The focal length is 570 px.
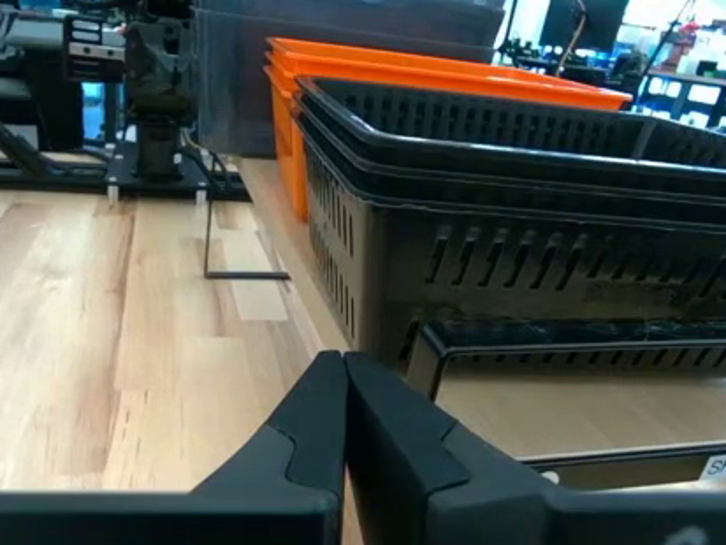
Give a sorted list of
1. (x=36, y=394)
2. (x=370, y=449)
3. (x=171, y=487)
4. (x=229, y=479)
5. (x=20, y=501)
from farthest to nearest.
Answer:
1. (x=36, y=394)
2. (x=171, y=487)
3. (x=370, y=449)
4. (x=229, y=479)
5. (x=20, y=501)

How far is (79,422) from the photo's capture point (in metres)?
0.323

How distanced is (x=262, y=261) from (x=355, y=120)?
0.457 m

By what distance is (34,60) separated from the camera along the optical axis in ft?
2.873

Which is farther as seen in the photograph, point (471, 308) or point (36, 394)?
point (36, 394)

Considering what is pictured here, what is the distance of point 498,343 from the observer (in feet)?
0.428

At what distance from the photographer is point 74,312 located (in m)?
0.428

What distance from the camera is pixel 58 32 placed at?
939 mm

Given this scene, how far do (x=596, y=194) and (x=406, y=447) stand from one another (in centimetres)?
8.4

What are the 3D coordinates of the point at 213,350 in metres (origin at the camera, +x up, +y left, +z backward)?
(-0.059, 0.113, -0.418)

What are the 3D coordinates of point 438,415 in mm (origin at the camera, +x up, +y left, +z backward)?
(-20, -10, -79)

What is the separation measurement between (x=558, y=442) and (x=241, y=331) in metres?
0.335

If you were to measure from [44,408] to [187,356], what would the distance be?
0.104 metres

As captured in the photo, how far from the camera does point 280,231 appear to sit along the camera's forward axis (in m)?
0.255

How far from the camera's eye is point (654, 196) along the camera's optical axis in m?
0.135

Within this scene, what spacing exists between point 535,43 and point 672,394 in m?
4.757

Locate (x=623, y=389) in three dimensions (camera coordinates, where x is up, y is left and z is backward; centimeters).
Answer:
(-3.2, -7.0, -16.4)

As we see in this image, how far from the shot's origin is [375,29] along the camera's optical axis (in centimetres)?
33.9

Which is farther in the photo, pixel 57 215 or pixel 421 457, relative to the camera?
pixel 57 215

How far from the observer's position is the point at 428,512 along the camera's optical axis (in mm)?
62

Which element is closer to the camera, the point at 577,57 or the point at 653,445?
the point at 653,445

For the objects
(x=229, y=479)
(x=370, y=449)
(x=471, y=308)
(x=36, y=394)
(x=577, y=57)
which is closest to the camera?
(x=229, y=479)

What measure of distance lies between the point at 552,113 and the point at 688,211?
0.121 metres
